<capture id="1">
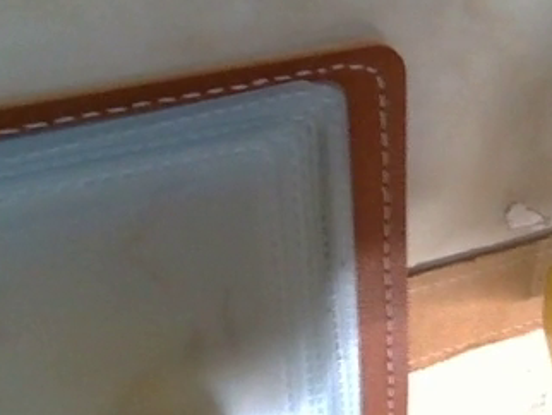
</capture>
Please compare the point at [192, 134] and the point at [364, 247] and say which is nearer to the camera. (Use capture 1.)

The point at [192, 134], I think.

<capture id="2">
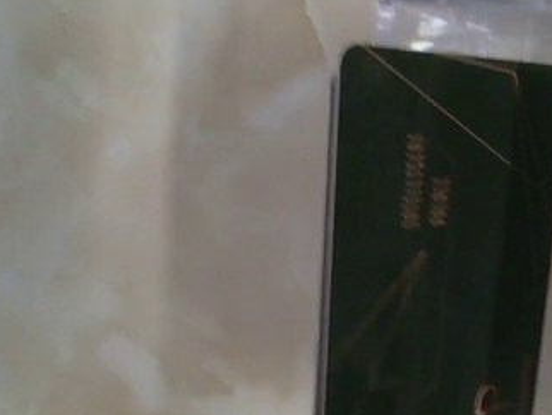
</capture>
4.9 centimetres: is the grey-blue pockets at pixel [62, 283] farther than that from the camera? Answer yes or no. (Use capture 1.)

yes

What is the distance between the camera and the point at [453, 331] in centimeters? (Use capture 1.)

The point at [453, 331] sits about 12.4 centimetres away.

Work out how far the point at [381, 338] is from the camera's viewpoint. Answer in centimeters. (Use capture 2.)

10.1 centimetres.

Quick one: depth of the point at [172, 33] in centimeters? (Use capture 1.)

Estimated at 8.4 centimetres.

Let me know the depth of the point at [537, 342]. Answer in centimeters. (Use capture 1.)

It's 13.7 centimetres away.

